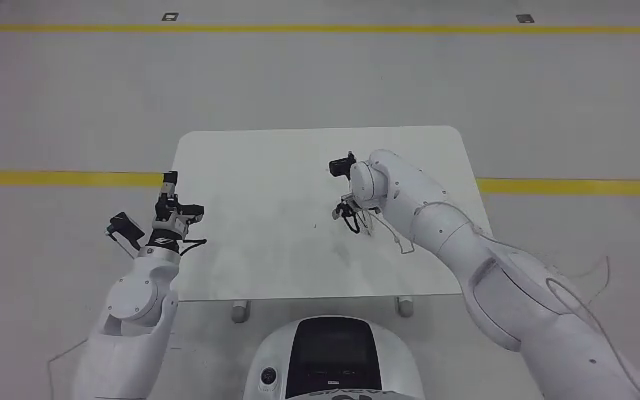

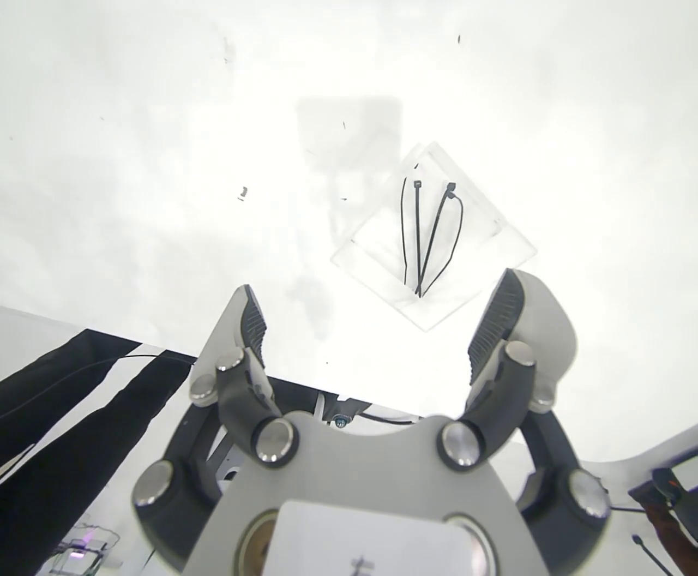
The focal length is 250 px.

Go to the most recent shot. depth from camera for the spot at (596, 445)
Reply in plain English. 30.4 centimetres or so.
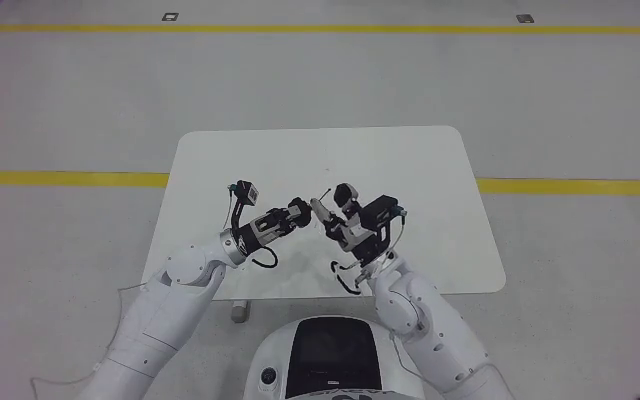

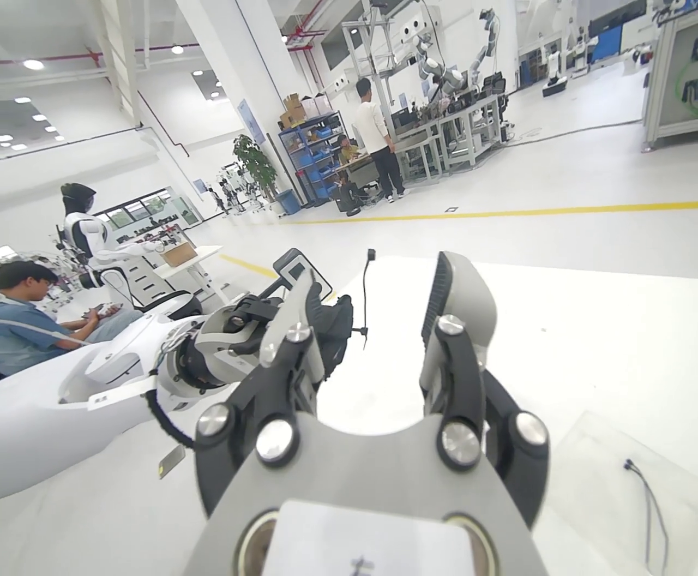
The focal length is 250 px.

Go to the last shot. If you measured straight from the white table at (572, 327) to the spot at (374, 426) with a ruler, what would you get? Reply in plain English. They're about 36.0 centimetres apart.
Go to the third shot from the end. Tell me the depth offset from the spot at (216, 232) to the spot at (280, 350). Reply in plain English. by 6.4 centimetres
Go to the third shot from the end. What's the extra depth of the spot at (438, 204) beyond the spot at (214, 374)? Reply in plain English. Around 9.9 centimetres, I think.
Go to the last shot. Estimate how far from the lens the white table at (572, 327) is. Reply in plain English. Close to 40.0 centimetres.
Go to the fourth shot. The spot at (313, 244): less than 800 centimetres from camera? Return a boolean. True
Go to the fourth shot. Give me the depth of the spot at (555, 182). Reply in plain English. I'd say 239.2 centimetres.
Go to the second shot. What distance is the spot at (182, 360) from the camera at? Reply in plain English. 83.8 centimetres.
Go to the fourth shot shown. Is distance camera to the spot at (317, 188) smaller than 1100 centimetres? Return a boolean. True
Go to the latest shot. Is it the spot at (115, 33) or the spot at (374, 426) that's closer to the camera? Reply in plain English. The spot at (374, 426) is closest.
